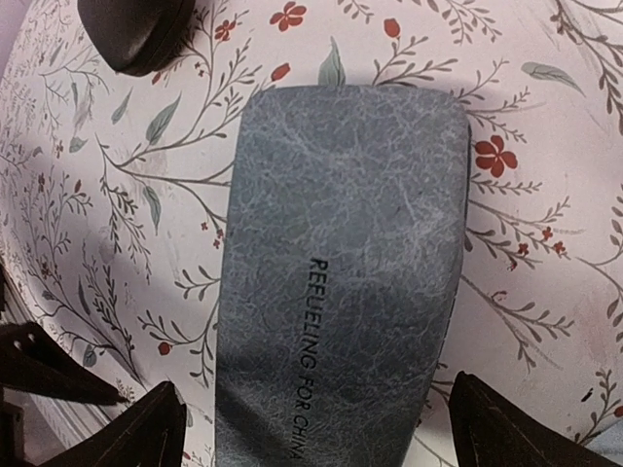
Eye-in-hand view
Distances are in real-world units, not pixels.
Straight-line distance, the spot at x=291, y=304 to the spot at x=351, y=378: 25 millimeters.
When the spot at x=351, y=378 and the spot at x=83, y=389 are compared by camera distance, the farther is the spot at x=83, y=389.
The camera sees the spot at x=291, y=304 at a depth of 86 millimeters.
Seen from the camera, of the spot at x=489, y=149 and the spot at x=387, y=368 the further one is the spot at x=489, y=149.
